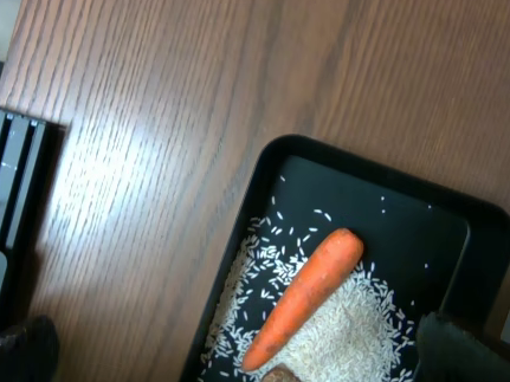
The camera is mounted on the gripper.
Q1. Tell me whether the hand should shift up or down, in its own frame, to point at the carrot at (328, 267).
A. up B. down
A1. B.

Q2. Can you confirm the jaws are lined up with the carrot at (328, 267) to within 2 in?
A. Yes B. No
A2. B.

